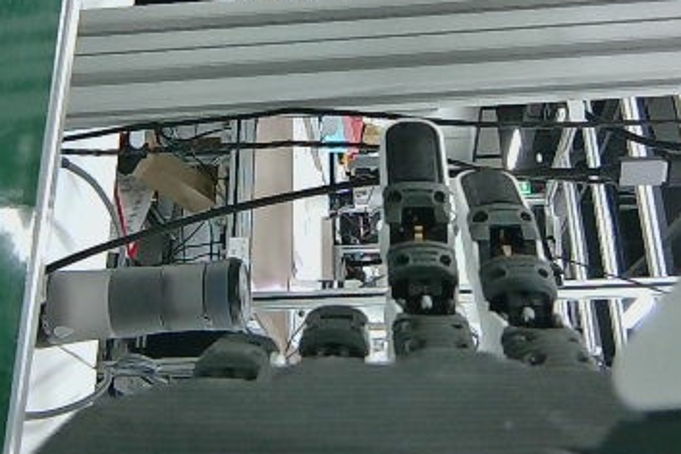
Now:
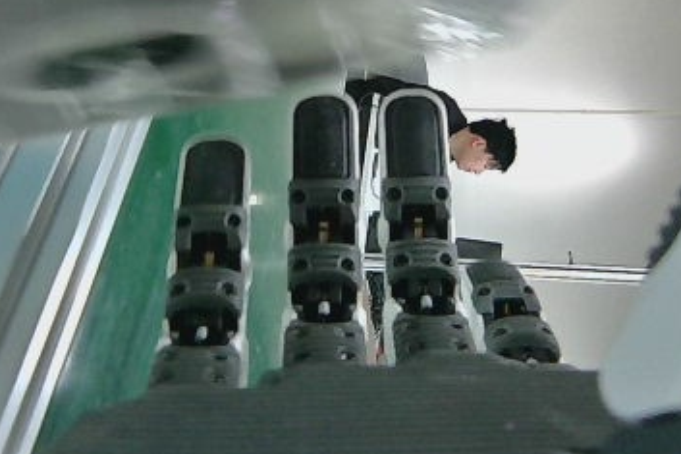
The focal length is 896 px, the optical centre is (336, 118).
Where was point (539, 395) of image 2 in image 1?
on the gripper
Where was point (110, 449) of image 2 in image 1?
on the gripper
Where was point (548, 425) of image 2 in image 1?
on the gripper
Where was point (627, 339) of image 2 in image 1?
on the gripper
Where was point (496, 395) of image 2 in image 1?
on the gripper
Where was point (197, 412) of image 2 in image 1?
on the gripper
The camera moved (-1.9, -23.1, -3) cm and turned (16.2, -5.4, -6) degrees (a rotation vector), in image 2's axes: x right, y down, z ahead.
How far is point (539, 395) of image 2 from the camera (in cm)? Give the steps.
Match in image 1: it moves with the camera, so can't triangulate
Depth ≈ 9.3 cm
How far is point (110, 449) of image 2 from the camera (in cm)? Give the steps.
Match in image 1: it moves with the camera, so can't triangulate
Depth ≈ 8.3 cm
